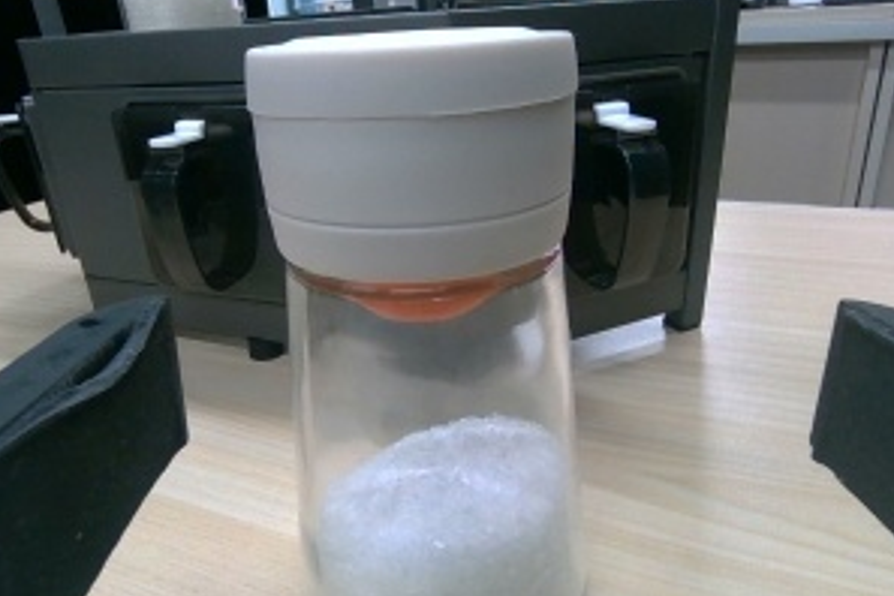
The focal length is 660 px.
Let's figure out how wide the white cap is. (Unit: millimeters) Number only.
Answer: 37
